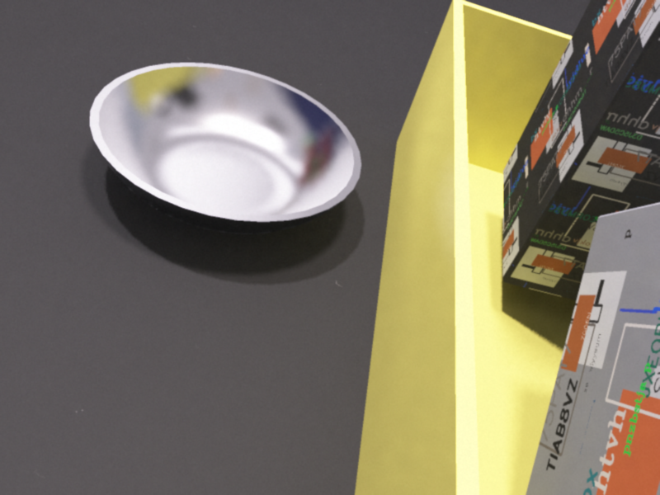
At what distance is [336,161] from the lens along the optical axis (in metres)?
0.28

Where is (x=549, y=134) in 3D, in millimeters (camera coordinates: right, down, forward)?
(77, -39, 244)

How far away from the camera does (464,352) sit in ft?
0.46

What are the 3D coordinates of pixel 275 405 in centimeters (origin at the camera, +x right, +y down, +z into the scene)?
(-1.6, 4.8, 21.1)

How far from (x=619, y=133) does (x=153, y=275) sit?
6.03 inches

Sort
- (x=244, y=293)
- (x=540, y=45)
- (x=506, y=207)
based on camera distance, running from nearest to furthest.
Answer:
(x=244, y=293)
(x=506, y=207)
(x=540, y=45)

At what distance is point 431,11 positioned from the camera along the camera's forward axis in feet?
1.62

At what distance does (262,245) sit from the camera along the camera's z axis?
0.862ft

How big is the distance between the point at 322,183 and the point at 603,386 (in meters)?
0.15

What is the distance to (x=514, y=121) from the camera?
1.070 feet

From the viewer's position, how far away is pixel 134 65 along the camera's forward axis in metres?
0.33

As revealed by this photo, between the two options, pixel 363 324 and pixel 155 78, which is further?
pixel 155 78

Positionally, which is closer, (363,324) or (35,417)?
(35,417)

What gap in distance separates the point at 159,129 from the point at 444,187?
0.14 metres

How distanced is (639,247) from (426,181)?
3.18 inches

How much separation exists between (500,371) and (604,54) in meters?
0.11

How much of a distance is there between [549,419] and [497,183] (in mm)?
170

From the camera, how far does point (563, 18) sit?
562mm

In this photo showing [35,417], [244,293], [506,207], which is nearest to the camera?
[35,417]

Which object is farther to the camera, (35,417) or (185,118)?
(185,118)

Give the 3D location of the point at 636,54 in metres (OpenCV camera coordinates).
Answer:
(0.081, -0.051, 0.186)

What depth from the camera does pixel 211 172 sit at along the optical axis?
0.921 feet

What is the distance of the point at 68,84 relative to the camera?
0.31 m
